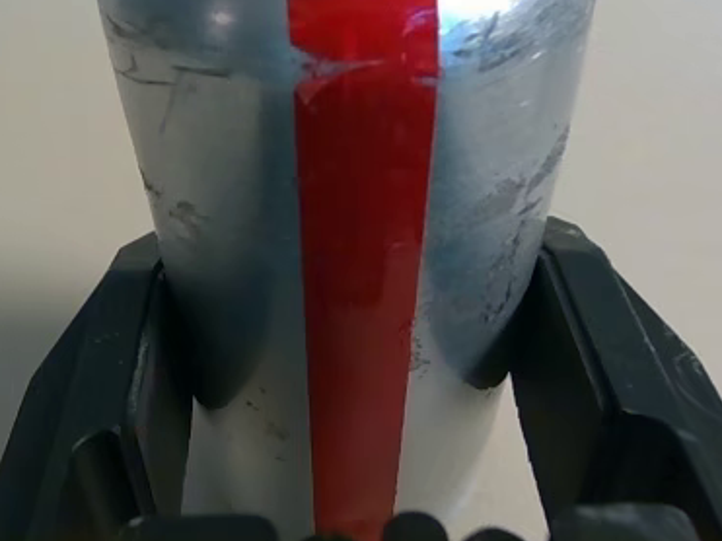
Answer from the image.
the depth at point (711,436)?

About 7.7 centimetres

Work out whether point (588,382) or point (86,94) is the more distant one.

Point (86,94)

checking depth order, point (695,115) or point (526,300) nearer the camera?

Point (526,300)

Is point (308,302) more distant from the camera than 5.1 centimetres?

Yes

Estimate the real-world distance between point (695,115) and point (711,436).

About 17.2 centimetres

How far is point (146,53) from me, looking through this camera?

About 7.0 centimetres

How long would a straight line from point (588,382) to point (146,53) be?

About 5.6 centimetres

